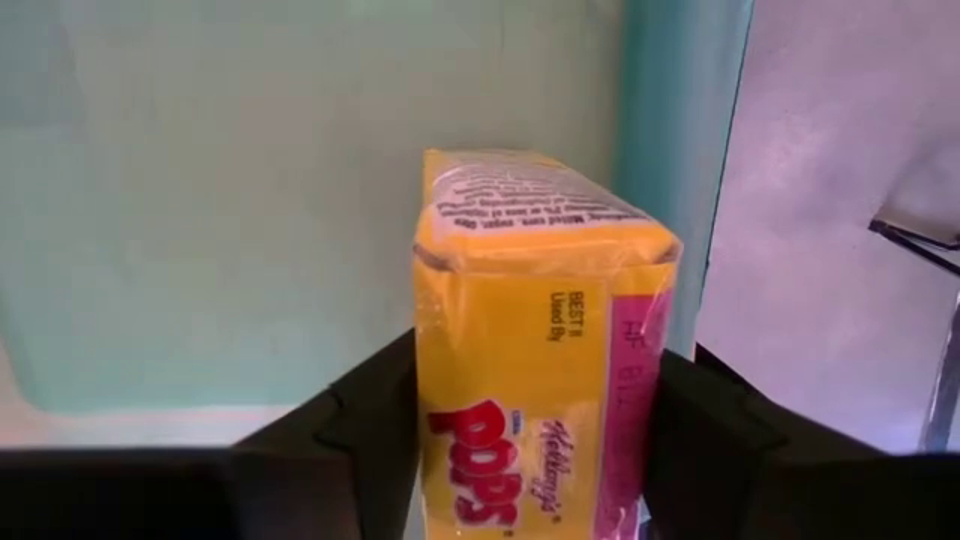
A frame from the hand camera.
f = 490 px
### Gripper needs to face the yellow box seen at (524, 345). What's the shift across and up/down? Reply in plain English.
Needs 4 mm left and 20 mm up to point at the yellow box.

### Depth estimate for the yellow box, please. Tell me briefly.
Maybe 72 mm.

